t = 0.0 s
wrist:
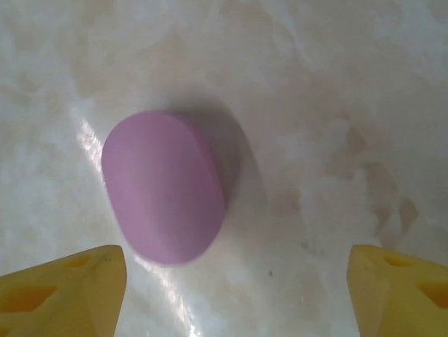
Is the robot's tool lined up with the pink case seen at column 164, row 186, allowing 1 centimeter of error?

Nope.

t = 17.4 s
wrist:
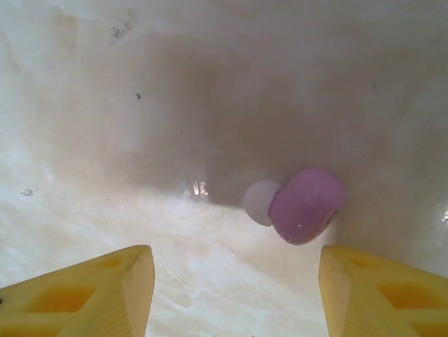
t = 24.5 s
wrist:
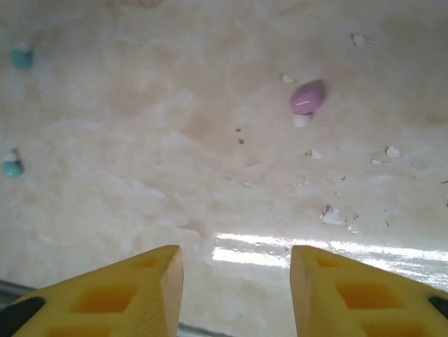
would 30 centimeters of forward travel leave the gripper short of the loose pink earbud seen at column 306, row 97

Nope.

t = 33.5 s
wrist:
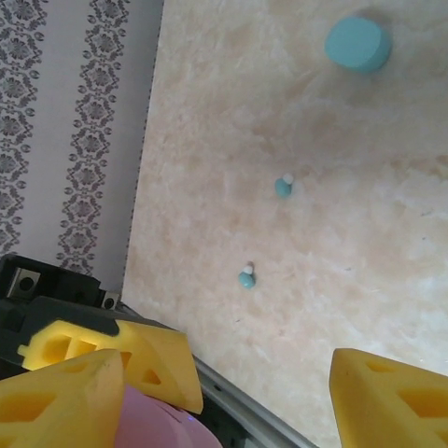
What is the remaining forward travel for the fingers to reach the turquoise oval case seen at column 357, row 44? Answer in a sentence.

It's 29 centimeters.

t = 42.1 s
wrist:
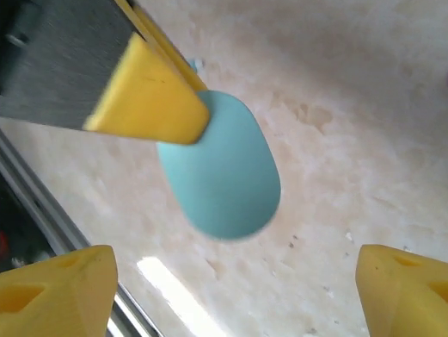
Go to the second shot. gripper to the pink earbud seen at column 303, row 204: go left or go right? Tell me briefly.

Right!

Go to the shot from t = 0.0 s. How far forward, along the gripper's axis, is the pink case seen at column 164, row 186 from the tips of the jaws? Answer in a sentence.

That'd be 3 centimeters.

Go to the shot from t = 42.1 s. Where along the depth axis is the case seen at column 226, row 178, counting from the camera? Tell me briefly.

13 centimeters, roughly.

